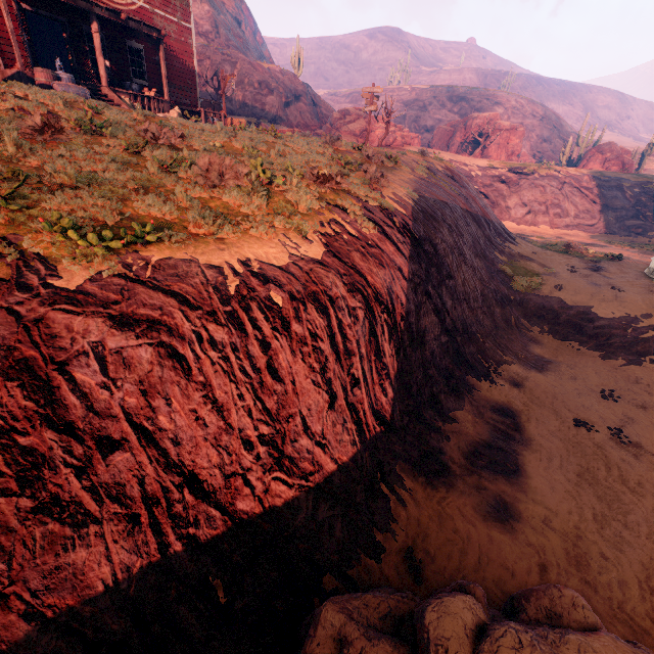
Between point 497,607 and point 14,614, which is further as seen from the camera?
point 497,607

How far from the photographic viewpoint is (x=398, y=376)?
332 inches

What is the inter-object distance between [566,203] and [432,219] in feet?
89.3

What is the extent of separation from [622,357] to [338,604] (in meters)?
14.4

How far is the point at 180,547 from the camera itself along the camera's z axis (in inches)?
177

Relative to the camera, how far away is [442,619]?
3.64 meters

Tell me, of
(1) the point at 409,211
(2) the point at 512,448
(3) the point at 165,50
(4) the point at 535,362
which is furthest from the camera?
(3) the point at 165,50

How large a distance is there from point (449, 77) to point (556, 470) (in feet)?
304

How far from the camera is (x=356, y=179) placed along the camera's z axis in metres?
11.6

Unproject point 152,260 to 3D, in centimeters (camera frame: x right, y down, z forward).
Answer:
(-283, -109, 532)

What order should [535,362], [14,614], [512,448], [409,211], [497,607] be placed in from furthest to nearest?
[535,362] → [409,211] → [512,448] → [497,607] → [14,614]

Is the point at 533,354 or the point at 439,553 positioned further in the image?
the point at 533,354

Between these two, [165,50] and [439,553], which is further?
[165,50]

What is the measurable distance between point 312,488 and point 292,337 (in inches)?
104

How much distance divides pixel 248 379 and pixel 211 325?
1.05 metres

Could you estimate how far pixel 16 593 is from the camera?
3.50m

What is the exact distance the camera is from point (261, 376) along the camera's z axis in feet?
17.7

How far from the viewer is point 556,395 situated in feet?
35.5

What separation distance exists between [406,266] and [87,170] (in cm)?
803

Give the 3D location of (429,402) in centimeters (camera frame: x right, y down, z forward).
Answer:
(286, 209, 910)

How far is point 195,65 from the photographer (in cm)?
1962

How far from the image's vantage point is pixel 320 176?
30.8 ft

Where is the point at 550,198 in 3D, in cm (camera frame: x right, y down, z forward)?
(2107, -1210, 3086)
